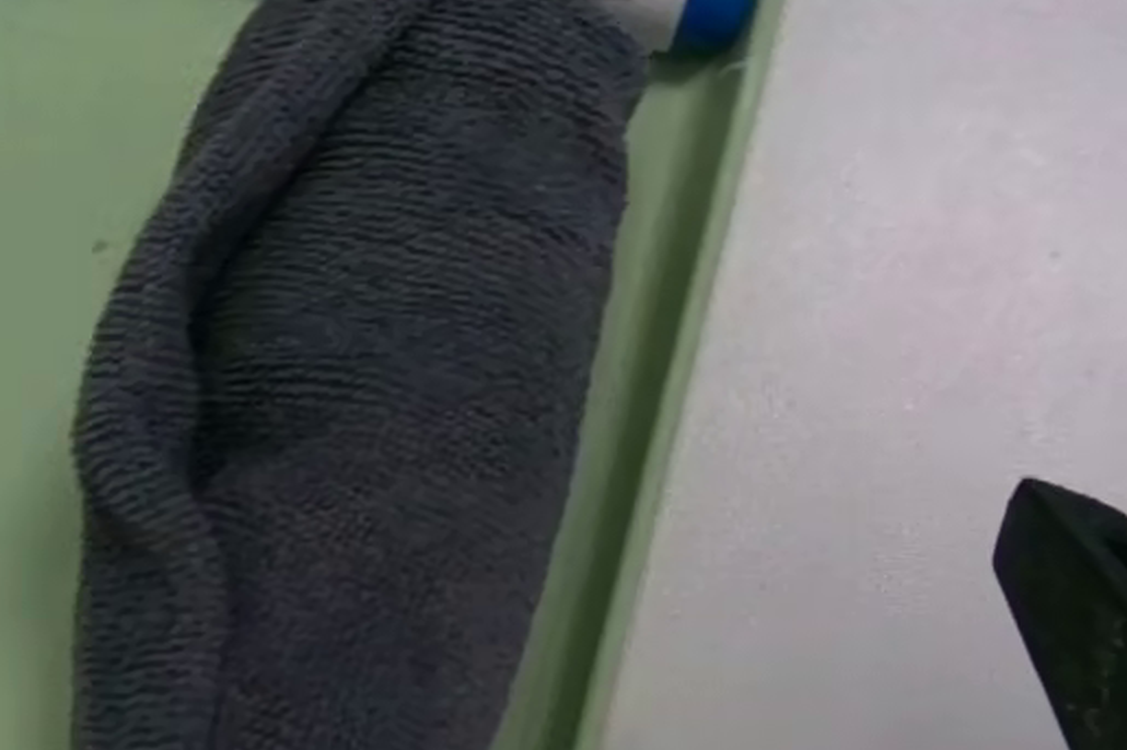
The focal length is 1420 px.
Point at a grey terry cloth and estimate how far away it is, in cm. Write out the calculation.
Position in the image: (357, 300)
Opposite edges: (85, 372), (568, 480)
Size in pixels = sqrt((568 - 85)^2 + (480 - 372)^2) = 495 px
Actual size ≈ 5.7 cm
Depth = focal length * actual size / size in pixels = 1420 * 5.7 / 495 = 16.4 cm
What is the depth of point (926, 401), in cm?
20.2
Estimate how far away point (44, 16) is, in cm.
21.3
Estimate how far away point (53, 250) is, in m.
0.209
